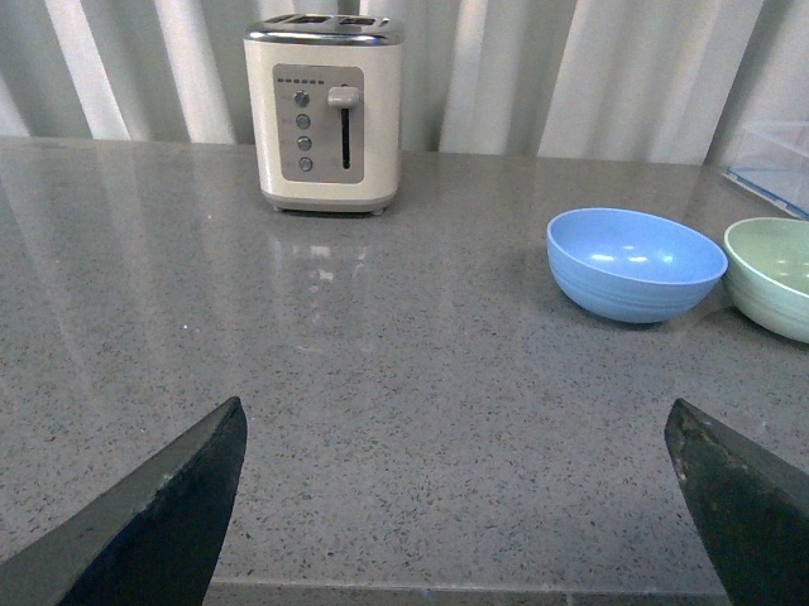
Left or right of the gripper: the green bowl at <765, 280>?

Right

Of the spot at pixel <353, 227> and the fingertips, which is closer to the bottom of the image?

The fingertips

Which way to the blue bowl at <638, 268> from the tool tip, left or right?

Right

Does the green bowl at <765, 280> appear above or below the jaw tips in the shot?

Above

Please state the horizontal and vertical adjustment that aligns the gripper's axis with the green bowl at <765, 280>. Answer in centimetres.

Right: 25.6 centimetres, then down: 9.5 centimetres

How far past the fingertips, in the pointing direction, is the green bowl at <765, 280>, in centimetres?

Around 24.9 centimetres

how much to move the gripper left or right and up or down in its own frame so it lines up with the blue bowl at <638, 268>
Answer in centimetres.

Right: 19.6 centimetres, then down: 11.7 centimetres

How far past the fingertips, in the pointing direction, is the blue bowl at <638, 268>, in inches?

Around 12.6 inches

